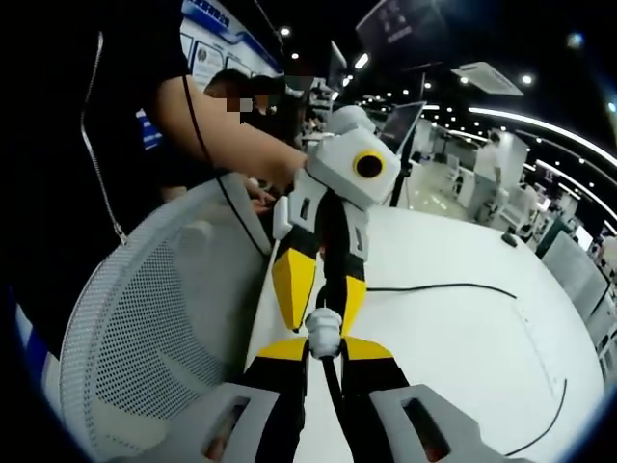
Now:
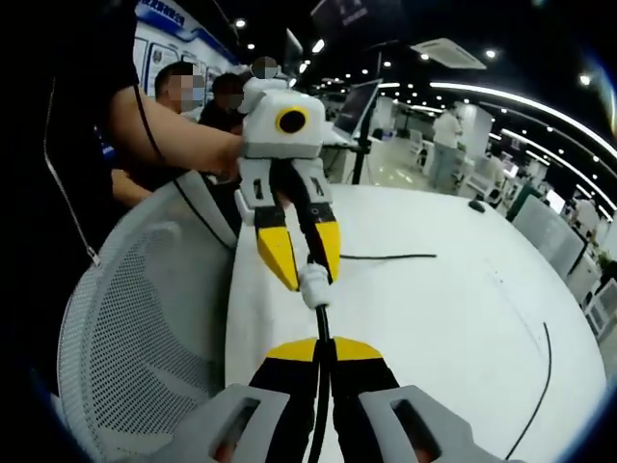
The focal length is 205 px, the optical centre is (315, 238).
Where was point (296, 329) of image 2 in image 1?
hidden
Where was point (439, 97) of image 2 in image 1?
[476, 123]
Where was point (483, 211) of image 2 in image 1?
[515, 246]
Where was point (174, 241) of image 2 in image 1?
[208, 240]
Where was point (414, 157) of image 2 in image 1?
[449, 184]
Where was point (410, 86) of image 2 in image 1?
[449, 110]
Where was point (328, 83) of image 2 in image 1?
[369, 100]
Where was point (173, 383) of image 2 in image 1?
[184, 379]
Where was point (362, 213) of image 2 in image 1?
[397, 237]
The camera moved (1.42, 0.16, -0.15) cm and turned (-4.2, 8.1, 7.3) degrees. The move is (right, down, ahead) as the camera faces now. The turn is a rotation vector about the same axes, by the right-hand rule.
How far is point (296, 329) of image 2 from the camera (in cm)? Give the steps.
Same point in image 1: hidden, so can't triangulate
Depth ≈ 25.5 cm
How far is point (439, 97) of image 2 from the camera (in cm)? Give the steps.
Same point in image 1: (476, 123)
Lens distortion: too large to triangulate
Depth ≈ 421.8 cm
